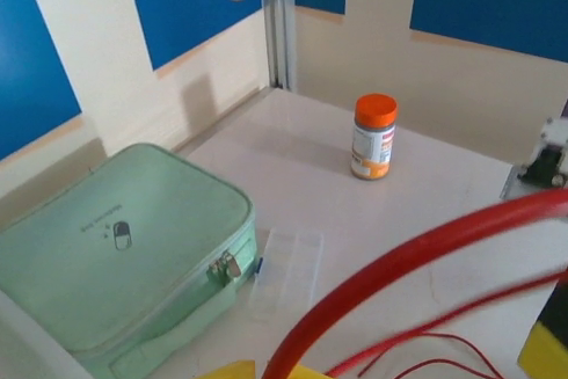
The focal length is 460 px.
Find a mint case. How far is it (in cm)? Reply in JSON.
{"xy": [117, 265], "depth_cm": 45.4}
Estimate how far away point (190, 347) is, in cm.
47.9
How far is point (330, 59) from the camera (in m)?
0.802
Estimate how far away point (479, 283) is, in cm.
50.3
